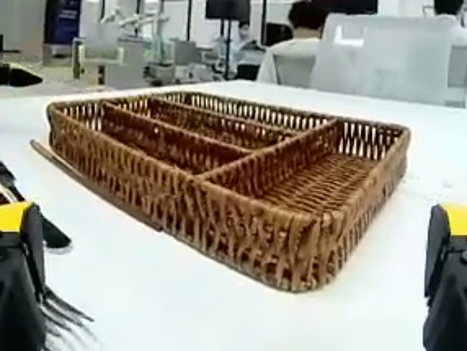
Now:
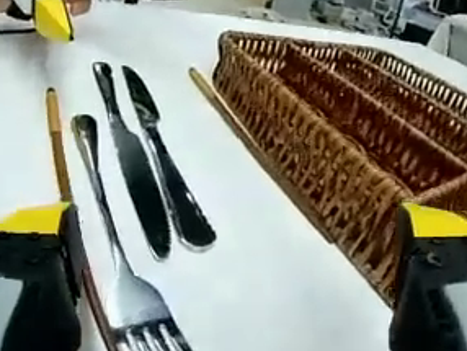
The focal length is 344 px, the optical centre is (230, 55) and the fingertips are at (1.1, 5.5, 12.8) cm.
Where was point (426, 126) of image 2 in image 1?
[231, 138]
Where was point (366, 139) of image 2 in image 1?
[177, 158]
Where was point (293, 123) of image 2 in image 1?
[115, 159]
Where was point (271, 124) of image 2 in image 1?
[98, 164]
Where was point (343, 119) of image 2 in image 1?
[157, 149]
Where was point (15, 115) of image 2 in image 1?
out of view
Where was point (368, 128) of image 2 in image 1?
[175, 149]
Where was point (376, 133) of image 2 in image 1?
[182, 151]
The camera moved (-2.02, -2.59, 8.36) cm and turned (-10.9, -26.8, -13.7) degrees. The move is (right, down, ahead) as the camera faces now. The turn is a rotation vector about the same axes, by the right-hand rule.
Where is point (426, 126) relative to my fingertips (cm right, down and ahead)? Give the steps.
Match in image 1: (231, 138)
Lens distortion: too large to triangulate
Estimated depth: about 29.3 cm
Right of the camera: about 19.3 cm
Down from the camera: about 7.0 cm
From the fingertips = (right, down, depth) - fingertips = (19.3, 7.0, 29.3) - (1.1, 5.5, 12.8) = (18.2, 1.5, 16.5) cm
Is that point where the fingertips would close? no
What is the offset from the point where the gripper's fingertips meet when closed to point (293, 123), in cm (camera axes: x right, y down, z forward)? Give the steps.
Match in image 1: (115, 159)
Lens distortion: too large to triangulate
Estimated depth: about 21.9 cm
Right of the camera = (x - centre x) * depth / focal length = (293 - 230) * 21.9 / 344 = 4.0 cm
Down from the camera = (y - centre y) * depth / focal length = (123 - 55) * 21.9 / 344 = 4.3 cm
From the fingertips = (right, down, depth) - fingertips = (4.0, 4.3, 21.9) - (1.1, 5.5, 12.8) = (2.9, -1.2, 9.1) cm
Is that point where the fingertips would close? no
